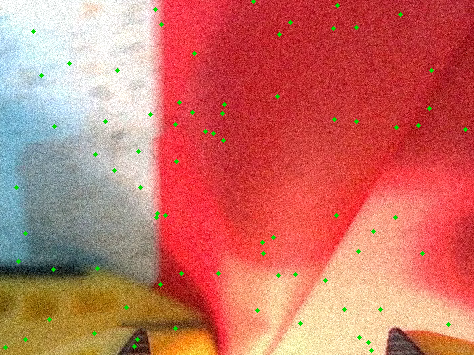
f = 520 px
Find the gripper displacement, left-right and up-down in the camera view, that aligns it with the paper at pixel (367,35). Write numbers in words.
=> one inch to the right and two inches up
